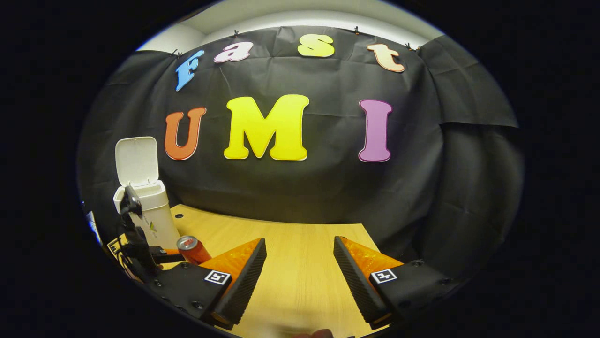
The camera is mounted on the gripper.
**How far away from the viewer does point (256,106) sit?**
around 55.8 cm

**What's the range from the camera to point (220,119)?**
around 57.1 cm

**I need to know if point (311,203) is closer than 40 cm to the camera.**
no

